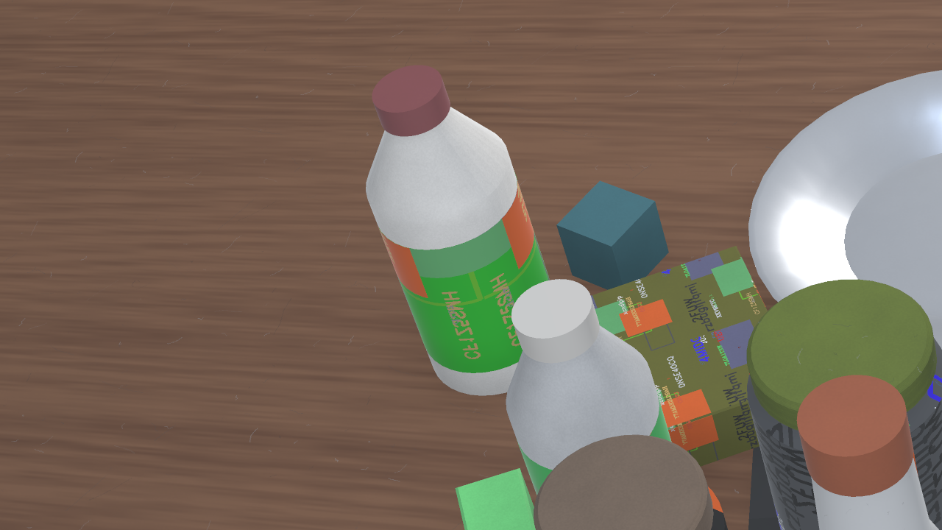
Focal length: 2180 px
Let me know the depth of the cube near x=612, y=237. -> 98.1 cm.
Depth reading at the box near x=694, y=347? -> 92.0 cm.
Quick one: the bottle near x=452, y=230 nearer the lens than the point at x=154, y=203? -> Yes.
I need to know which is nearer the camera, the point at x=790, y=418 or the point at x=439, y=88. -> The point at x=790, y=418.
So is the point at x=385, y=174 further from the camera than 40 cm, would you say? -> Yes.
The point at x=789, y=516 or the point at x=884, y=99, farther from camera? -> The point at x=884, y=99.
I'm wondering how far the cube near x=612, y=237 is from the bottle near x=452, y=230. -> 10.2 cm.
